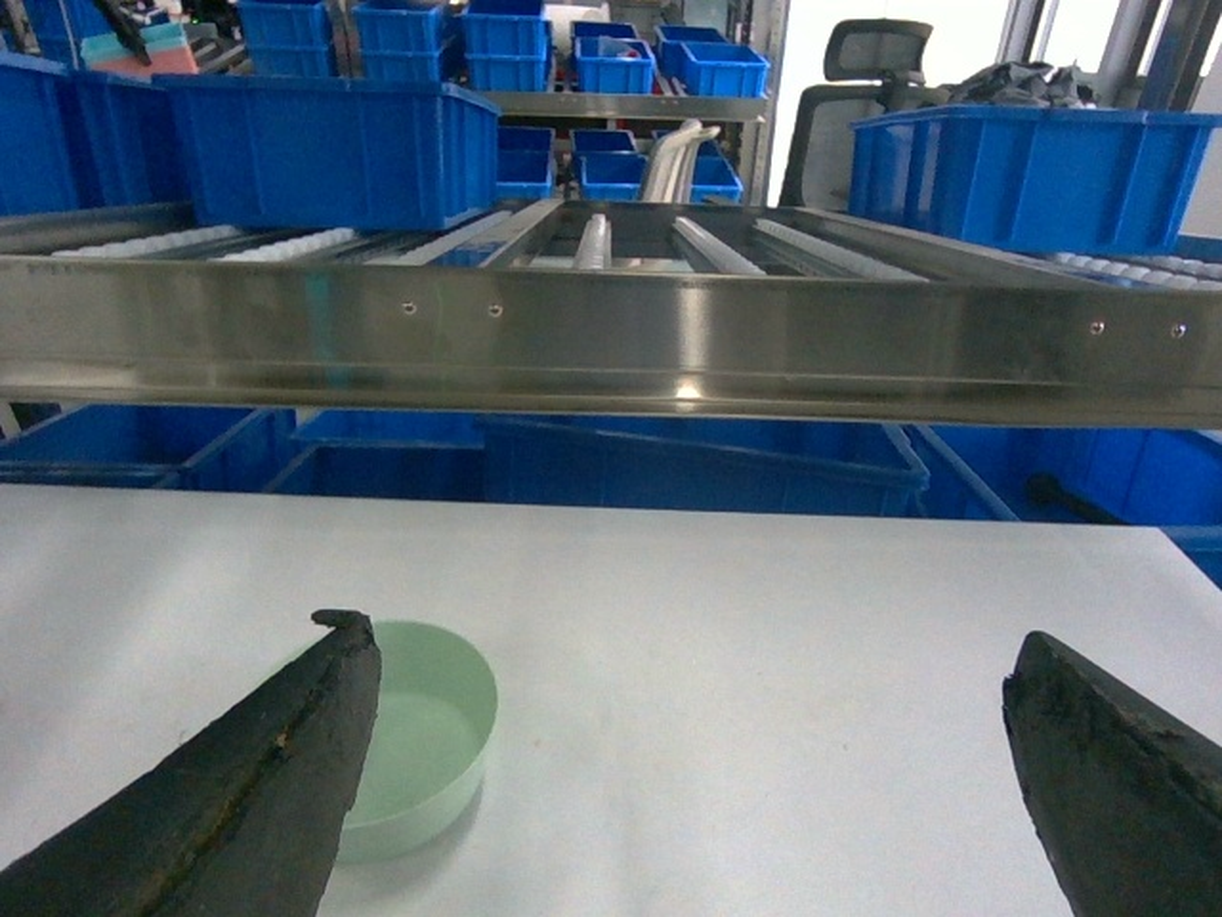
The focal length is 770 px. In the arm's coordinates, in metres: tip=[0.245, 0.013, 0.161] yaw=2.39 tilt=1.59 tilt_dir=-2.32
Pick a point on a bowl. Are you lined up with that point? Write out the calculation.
Bowl: at (422, 728)
Spot straight below the gripper: below the image
Gap right in the image ≈ -0.110 m
Gap up in the image ≈ 0.209 m
Image right, in the arm's axes = (cos(yaw), sin(yaw)) = (cos(2.39), sin(2.39)) = (-0.731, 0.683)
Image up, in the arm's axes = (-sin(yaw), cos(yaw)) = (-0.683, -0.731)
Move = gap right × image right + gap up × image up = -0.110 × (-0.731, 0.683) + 0.209 × (-0.683, -0.731) = (-0.062, -0.228) m
New position = tip + move = (0.245, 0.013) + (-0.062, -0.228) = (0.183, -0.215) m
Length of the move = √((-0.062)² + (-0.228)²) = 0.236 m
Lined up (within 0.02 m)? 0.236 ≥ 0.02, so no
